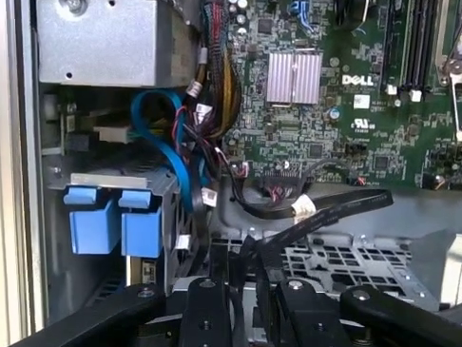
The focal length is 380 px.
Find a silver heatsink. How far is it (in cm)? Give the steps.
Pixel: (294, 77)
Endpoints: (291, 104), (296, 50)
Size in the image = √((296 - 291)² + (104 - 50)²) = 54 px
True size ≈ 4.6 cm
Distance from the camera = focal length × true size / size in the image = 380 × 4.6 / 54 = 32.4 cm
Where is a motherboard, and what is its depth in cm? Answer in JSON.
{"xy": [365, 131], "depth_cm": 32.6}
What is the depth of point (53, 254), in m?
0.231
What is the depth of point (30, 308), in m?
0.213
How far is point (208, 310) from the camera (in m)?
0.097
